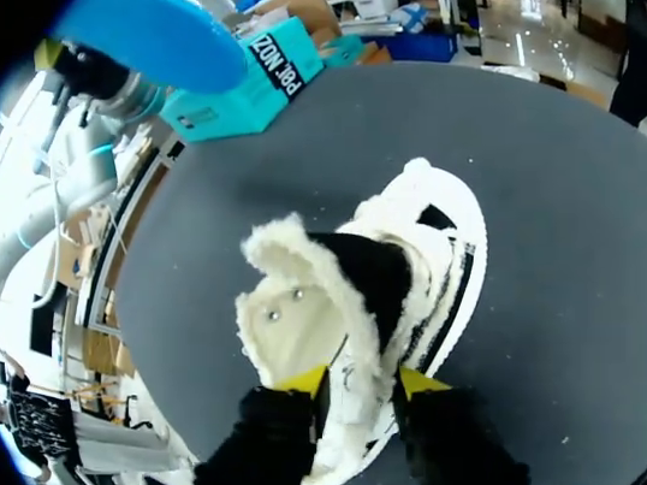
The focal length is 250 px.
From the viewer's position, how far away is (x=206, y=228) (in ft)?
1.180

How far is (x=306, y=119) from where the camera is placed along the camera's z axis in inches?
14.57

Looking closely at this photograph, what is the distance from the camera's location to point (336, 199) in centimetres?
26.4

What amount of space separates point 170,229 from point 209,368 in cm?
29.9

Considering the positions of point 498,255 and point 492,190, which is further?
point 492,190

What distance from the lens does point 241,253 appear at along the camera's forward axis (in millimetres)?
296

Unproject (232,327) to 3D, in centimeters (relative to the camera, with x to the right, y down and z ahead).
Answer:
(-10.3, 9.1, 25.6)

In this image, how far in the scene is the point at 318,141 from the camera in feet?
1.072

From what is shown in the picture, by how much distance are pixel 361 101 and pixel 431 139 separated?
14.4cm

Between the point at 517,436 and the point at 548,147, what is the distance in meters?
0.286

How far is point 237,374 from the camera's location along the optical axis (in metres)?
0.228

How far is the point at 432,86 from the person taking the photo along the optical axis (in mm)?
294

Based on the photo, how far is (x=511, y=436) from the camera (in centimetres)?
10.2

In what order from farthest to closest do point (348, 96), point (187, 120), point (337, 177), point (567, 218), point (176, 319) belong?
point (187, 120) → point (348, 96) → point (176, 319) → point (337, 177) → point (567, 218)

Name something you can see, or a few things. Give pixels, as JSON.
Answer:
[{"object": "shoe", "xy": [432, 262]}]

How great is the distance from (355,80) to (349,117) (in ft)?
0.408

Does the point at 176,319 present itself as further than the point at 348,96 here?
No

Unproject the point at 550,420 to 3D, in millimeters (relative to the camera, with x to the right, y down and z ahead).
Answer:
(163, 129, 91)
